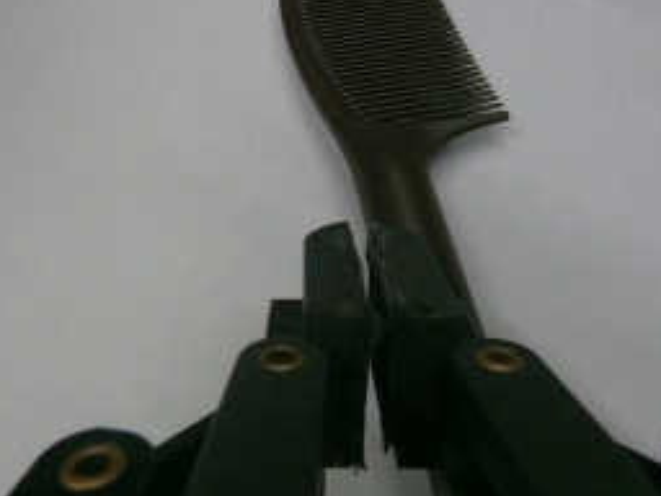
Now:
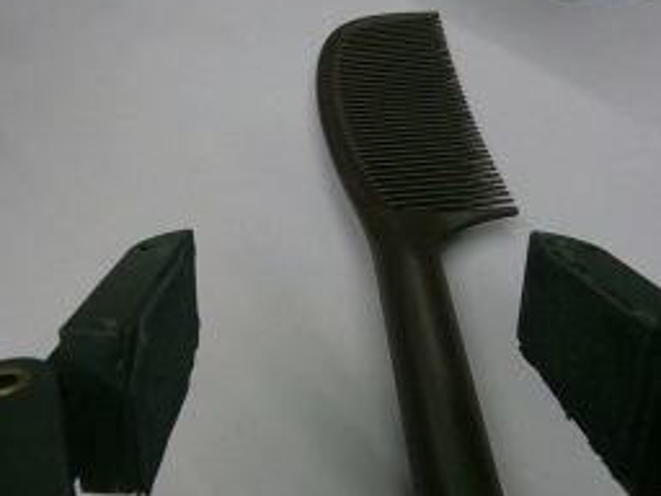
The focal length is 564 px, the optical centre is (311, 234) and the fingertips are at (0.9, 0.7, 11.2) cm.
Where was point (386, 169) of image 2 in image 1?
[361, 83]
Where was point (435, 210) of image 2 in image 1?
[417, 121]
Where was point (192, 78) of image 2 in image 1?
[145, 9]
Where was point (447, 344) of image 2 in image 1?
[441, 259]
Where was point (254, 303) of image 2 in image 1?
[228, 239]
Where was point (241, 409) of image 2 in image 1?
[220, 352]
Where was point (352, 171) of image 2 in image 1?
[325, 89]
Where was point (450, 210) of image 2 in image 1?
[435, 120]
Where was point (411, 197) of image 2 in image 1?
[391, 110]
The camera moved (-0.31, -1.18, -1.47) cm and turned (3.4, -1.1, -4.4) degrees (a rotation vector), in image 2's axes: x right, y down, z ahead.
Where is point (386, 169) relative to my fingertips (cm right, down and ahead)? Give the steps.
Match in image 1: (361, 83)
Lens distortion: small
Without the rotation = (361, 83) rotated by (-3.4, 1.1, 4.4) degrees = (381, 123)
Parallax in y = 123 − 169 = -46 px
Pixels from centre = 123 − 234 = -111 px
Depth = (focal length × move down − pixels from centre × move ahead) / parallax = (564 × (-1.18) − (-111) × (-1.47)) / (-46) = (-665.52 − 163.17) / (-46) = -828.69 / (-46) = 18.0 cm
Right of the camera = (x − centre x) × depth / focal length = (386 − 311) × 18.0 / 564 = 2.4 cm
Down from the camera = (y − centre y) × depth / focal length = (169 − 234) × 18.0 / 564 = -2.1 cm
From the fingertips = (right, down, depth) − fingertips = (2.4, -2.1, 18.0) − (0.9, 0.7, 11.2) = (1.5, -2.8, 6.8) cm
Between the fingers? no
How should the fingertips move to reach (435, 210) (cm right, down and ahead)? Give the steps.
Match in image 1: (417, 121)
Lens distortion: small
Without the rotation = (417, 121) rotated by (-3.4, 1.1, 4.4) degrees = (434, 164)
Parallax in y = 164 − 210 = -46 px
Pixels from centre = 164 − 234 = -70 px
Depth = (focal length × move down − pixels from centre × move ahead) / parallax = (564 × (-1.18) − (-70) × (-1.47)) / (-46) = (-665.52 − 102.9) / (-46) = -768.42 / (-46) = 16.7 cm
Right of the camera = (x − centre x) × depth / focal length = (435 − 311) × 16.7 / 564 = 3.7 cm
Down from the camera = (y − centre y) × depth / focal length = (210 − 234) × 16.7 / 564 = -0.7 cm
From the fingertips = (right, down, depth) − fingertips = (3.7, -0.7, 16.7) − (0.9, 0.7, 11.2) = (2.8, -1.4, 5.5) cm
Between the fingers? no
